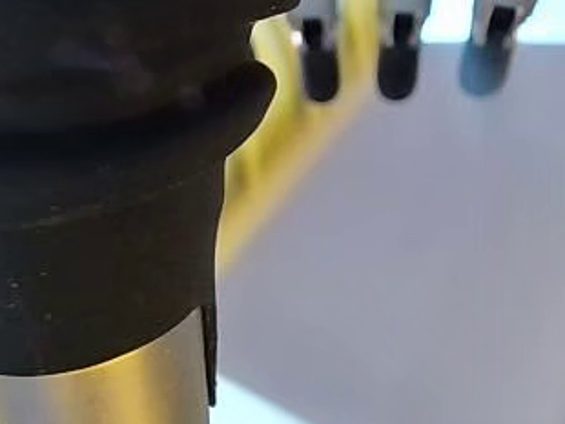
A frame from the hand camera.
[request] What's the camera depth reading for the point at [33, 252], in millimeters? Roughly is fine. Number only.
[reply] 70
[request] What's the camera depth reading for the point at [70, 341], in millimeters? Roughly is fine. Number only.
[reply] 78
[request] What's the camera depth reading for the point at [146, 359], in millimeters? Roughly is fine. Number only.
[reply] 83
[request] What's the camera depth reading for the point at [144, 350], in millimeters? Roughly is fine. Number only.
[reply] 83
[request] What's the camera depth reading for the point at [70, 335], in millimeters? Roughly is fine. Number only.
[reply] 78
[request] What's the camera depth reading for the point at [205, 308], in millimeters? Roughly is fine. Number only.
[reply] 89
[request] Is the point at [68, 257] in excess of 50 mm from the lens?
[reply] Yes
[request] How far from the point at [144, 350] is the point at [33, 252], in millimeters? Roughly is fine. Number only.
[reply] 22
